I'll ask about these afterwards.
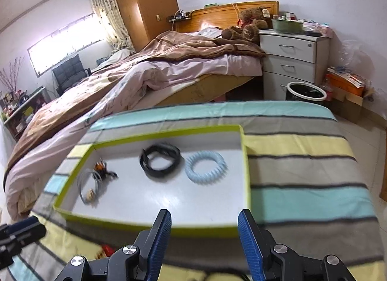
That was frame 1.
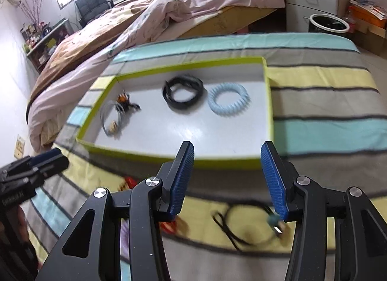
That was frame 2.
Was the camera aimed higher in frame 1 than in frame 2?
yes

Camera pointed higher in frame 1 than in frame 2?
yes

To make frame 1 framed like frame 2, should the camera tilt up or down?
down

